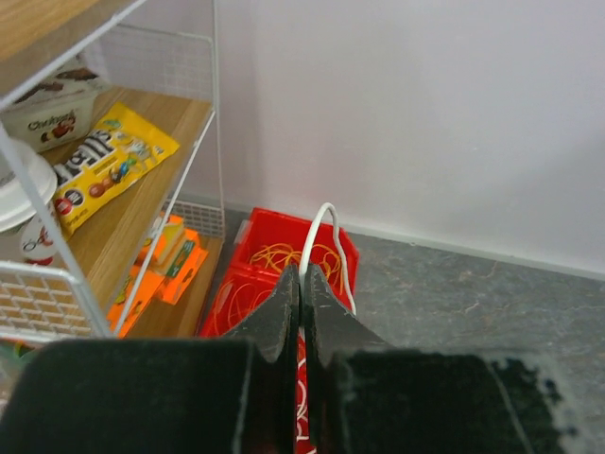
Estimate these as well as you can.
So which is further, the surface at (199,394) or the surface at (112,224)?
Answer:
The surface at (112,224).
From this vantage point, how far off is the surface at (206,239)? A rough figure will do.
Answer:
59 cm.
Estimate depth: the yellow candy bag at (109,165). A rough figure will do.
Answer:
29 cm.
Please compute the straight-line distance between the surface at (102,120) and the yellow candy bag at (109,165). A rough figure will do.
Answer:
6 cm.
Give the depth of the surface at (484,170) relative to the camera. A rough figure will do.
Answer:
60 cm.
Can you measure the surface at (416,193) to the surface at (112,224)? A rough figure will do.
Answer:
50 cm.
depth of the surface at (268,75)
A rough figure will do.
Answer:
52 cm.
